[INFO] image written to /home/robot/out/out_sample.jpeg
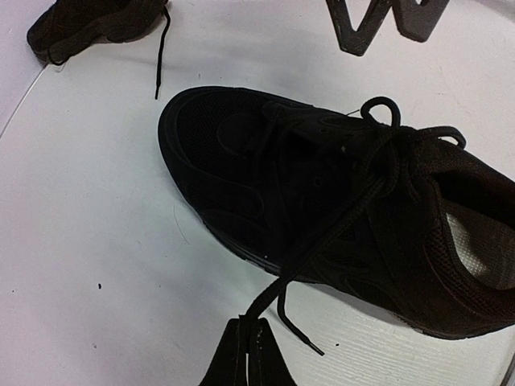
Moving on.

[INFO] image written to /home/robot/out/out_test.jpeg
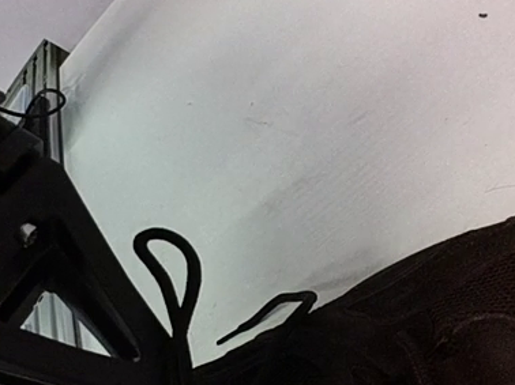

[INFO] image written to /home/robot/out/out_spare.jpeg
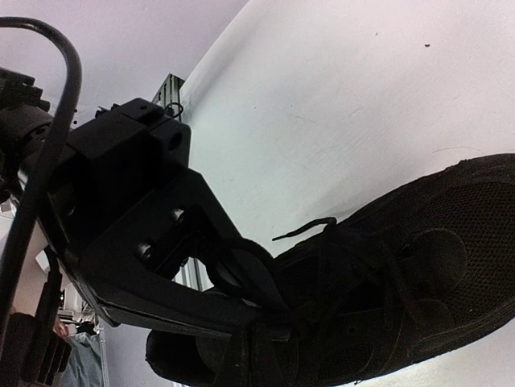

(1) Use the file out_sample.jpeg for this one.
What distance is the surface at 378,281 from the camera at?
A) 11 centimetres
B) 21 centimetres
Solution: A)
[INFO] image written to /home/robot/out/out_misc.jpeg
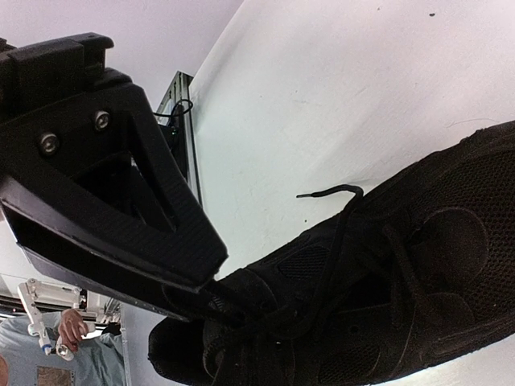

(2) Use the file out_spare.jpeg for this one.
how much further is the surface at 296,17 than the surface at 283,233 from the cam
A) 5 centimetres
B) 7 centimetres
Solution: B)
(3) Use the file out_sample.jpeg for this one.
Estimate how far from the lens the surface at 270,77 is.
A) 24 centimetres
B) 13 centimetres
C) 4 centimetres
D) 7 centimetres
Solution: A)
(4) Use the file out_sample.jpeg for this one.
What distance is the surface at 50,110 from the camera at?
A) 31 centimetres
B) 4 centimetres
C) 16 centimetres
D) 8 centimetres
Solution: A)
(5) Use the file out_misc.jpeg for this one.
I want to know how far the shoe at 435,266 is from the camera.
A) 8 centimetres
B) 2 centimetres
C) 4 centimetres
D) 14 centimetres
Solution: A)
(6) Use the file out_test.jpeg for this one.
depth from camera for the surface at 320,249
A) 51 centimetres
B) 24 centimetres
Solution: B)
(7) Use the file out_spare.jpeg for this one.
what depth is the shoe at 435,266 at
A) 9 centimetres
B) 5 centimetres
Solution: A)
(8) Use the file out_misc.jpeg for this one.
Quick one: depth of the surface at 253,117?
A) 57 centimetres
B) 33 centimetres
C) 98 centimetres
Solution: B)
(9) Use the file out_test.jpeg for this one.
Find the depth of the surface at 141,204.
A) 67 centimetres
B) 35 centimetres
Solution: B)
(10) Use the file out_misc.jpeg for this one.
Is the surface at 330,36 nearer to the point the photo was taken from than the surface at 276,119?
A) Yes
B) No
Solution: A)
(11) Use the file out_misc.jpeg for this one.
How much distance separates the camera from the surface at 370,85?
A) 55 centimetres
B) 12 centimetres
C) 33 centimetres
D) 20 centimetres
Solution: D)
